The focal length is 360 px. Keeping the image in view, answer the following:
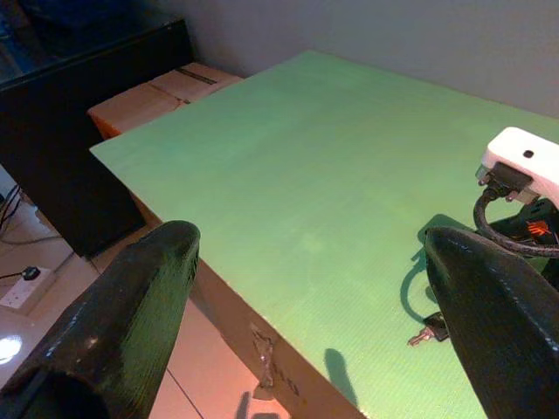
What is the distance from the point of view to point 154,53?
846mm

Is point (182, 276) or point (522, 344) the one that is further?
point (182, 276)

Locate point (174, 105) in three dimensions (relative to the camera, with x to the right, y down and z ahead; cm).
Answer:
(-24.1, -24.3, 77.3)

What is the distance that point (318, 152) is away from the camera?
17.48 inches

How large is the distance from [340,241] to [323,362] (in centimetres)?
11.8

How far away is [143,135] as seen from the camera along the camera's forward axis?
49.5cm

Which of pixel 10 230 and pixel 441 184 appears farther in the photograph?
pixel 10 230

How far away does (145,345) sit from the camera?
0.223 ft

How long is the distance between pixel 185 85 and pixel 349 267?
681mm

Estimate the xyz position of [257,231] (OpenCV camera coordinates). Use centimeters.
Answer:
(-2.7, 1.7, 35.5)

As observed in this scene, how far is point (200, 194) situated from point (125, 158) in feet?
0.45

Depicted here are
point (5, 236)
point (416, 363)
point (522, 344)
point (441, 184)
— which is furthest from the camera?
point (5, 236)

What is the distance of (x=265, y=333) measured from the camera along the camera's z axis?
31.9 cm

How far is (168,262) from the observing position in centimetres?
7.6

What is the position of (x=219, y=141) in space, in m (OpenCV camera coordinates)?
(-0.086, -0.098, 0.472)

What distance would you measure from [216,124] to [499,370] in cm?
48.5

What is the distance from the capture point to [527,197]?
22.0 cm

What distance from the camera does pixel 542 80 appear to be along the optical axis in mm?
449

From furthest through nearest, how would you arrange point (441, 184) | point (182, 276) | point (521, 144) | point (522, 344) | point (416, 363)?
point (441, 184)
point (416, 363)
point (521, 144)
point (182, 276)
point (522, 344)

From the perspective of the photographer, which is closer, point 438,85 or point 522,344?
point 522,344

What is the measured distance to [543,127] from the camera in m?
0.46

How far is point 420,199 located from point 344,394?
21.9cm

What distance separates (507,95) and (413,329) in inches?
15.51
